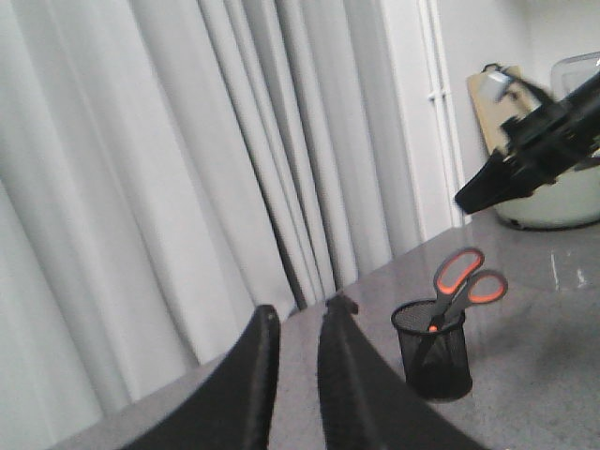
**From the camera, how far is point [293, 31]? (Unit: m)**
0.872 meters.

**what depth is point [289, 414] at
(Unit: m)**
0.593 meters.

**Nearer to camera: point [200, 197], or point [23, 162]?**
Point [23, 162].

**Farther one, point [27, 26] or point [195, 113]?**
Point [195, 113].

